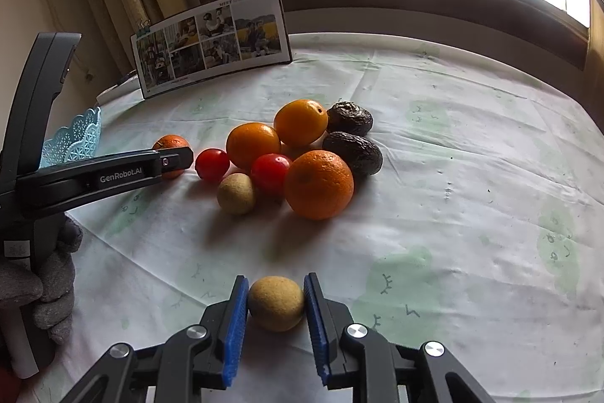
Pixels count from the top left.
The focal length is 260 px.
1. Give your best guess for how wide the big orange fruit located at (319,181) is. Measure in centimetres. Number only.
3.8
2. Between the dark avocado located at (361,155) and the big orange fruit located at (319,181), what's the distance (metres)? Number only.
0.034
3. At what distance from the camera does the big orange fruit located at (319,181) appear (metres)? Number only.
0.133
